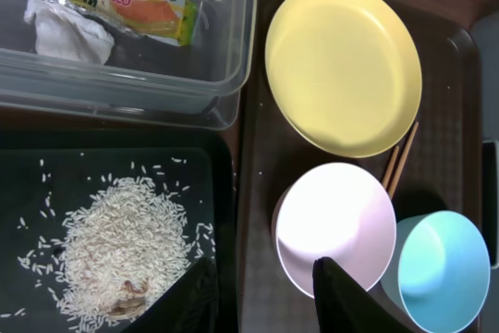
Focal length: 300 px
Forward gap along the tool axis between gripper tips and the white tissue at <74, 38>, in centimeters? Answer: ~18.3 cm.
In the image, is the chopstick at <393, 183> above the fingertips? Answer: Yes.
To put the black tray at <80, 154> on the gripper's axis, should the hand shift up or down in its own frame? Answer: Down.
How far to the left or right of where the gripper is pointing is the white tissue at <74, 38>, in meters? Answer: Left 0.148 m.
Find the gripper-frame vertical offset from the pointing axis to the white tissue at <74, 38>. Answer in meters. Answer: Up 0.060 m.
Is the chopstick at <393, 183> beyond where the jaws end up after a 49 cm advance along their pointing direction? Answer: No.
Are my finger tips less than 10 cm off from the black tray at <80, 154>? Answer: No.
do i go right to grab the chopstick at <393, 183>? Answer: Yes.
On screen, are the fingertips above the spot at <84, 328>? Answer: Yes.
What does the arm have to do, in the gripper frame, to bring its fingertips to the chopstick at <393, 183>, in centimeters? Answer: Right 14.5 cm, down 9.1 cm, forward 22.1 cm.
